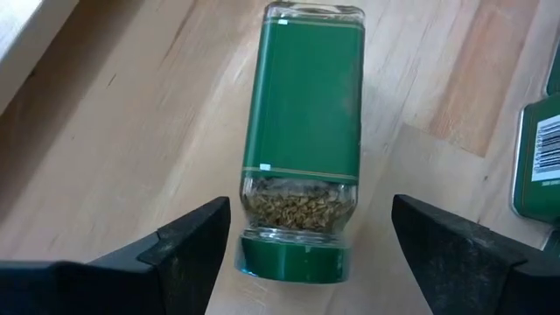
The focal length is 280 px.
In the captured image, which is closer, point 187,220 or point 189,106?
point 187,220

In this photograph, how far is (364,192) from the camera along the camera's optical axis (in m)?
0.132

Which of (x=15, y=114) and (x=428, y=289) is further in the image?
(x=15, y=114)

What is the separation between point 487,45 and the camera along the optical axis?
140 millimetres

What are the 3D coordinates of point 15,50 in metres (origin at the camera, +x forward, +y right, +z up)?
(0.121, -0.114, 0.047)

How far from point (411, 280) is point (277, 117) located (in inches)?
3.77

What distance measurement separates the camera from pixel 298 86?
0.091 meters

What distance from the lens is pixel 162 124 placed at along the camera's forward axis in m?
0.141

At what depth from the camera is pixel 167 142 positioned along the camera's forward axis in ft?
0.457

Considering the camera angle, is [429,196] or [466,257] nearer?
[466,257]

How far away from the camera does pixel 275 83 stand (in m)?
0.092

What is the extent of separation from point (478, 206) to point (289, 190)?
98 millimetres

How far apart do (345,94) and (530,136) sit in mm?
101

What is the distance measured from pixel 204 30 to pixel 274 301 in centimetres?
13.8

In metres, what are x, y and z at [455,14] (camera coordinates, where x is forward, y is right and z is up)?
(0.143, 0.089, 0.074)

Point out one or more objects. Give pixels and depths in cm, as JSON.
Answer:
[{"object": "desk", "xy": [114, 131], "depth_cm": 14.2}, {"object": "green-lidded jar", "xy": [300, 149], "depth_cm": 8.7}]

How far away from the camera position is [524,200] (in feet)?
0.406

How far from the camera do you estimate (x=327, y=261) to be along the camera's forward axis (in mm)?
85
